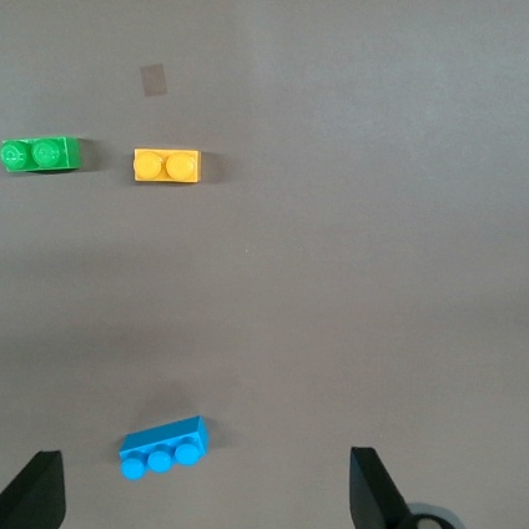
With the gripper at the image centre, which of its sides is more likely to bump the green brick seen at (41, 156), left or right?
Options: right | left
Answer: left
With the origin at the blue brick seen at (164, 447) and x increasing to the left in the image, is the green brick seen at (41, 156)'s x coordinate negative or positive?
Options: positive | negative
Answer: positive
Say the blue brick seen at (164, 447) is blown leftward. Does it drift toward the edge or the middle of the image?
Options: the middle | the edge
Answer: the edge
